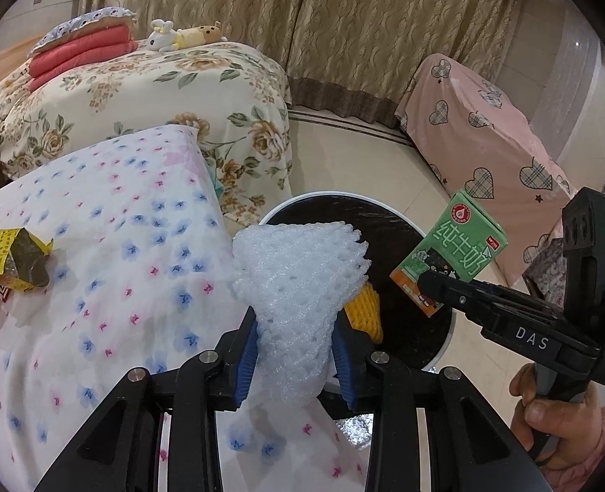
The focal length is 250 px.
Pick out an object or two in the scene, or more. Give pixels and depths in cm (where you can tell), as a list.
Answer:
- white foam fruit net (297, 274)
- flower-print cloth (104, 246): 14.2 cm
- floral bed (165, 105): 56.8 cm
- black-lined trash bin (418, 330)
- pink heart-print cover (486, 145): 97.3 cm
- carton (452, 258)

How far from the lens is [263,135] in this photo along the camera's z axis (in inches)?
25.52

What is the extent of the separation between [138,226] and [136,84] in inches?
28.51

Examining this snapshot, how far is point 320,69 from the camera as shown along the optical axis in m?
1.435

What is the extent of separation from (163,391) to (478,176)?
1.508 meters

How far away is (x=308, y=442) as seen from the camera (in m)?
0.105

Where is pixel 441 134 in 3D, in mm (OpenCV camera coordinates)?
(900, -719, 1292)

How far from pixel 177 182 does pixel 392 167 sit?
144.1 cm

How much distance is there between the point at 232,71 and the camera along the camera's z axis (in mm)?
589

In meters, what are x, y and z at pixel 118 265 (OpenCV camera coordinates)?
(-0.127, 0.013, 0.136)

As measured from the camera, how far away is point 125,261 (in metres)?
0.139

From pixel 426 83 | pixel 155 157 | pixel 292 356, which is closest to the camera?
pixel 292 356

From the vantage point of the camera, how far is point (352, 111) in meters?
1.725

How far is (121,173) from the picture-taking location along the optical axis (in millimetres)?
193

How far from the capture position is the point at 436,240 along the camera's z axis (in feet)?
0.556

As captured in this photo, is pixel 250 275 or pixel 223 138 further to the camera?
pixel 223 138

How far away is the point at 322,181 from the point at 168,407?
110.7 centimetres

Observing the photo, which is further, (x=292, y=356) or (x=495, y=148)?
(x=495, y=148)
